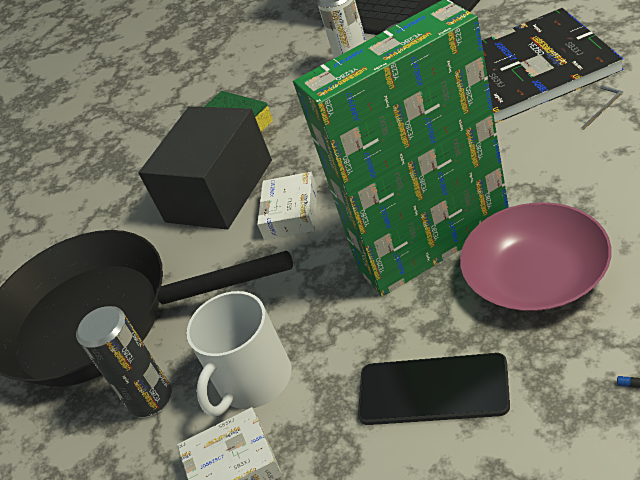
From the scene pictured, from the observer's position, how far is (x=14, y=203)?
1317mm

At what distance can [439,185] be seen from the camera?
0.93 meters

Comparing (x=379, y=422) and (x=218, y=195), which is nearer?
(x=379, y=422)

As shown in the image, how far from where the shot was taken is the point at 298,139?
4.060 ft

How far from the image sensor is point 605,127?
3.549 ft

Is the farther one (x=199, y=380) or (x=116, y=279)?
(x=116, y=279)

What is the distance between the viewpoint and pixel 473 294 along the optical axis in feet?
3.11

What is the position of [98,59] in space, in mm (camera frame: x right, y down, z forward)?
(-404, -329, 1577)

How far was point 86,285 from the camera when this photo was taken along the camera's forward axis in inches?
44.42

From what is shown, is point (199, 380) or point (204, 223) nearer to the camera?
point (199, 380)

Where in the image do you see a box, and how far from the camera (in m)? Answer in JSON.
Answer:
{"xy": [230, 451], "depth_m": 0.851}

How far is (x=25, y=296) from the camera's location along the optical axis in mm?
1122

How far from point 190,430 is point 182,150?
1.262 feet

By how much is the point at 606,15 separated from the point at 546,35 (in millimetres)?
104

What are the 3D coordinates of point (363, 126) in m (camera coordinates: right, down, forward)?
(0.042, -0.110, 0.835)

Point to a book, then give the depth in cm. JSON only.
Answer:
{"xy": [544, 62], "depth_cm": 118.0}

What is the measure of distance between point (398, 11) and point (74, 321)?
70.7 cm

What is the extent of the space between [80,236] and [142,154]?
0.22 metres

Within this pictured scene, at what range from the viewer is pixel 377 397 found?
2.871 feet
